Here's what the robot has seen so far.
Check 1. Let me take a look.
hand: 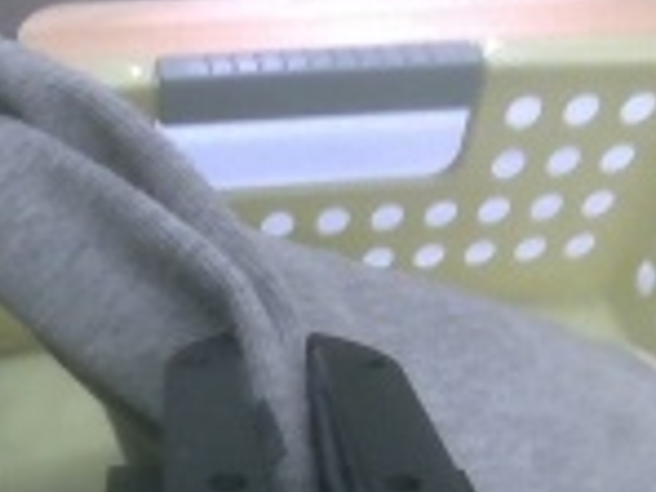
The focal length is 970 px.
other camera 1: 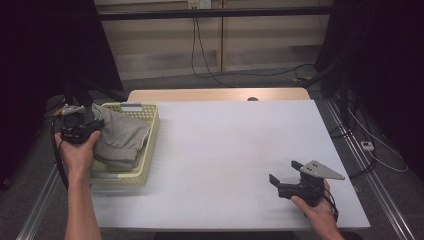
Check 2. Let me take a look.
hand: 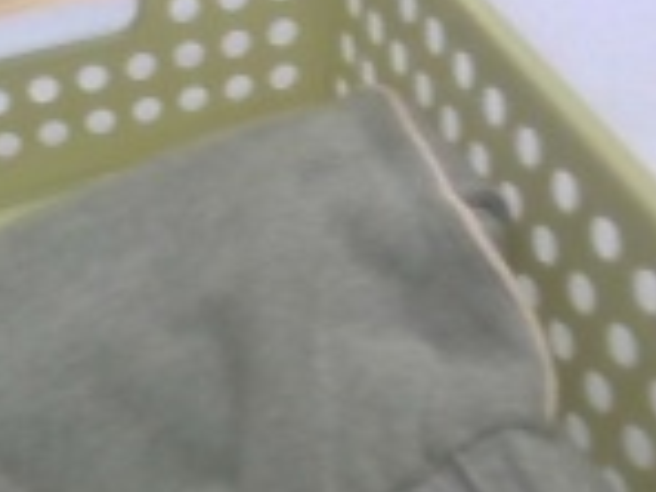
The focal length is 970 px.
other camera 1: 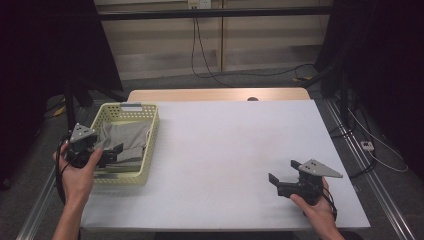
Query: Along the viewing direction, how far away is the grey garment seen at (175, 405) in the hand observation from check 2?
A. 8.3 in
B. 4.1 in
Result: A
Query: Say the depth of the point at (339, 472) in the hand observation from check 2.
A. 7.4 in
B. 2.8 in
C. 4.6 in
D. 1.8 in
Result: A
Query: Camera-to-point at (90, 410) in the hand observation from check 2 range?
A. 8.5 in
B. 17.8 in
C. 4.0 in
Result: A
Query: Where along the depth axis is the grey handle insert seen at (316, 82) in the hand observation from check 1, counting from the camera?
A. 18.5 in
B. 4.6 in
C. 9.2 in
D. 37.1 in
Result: C
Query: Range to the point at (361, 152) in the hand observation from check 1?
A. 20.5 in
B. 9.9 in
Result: B
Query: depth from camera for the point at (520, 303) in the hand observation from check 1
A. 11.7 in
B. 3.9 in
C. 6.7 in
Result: A
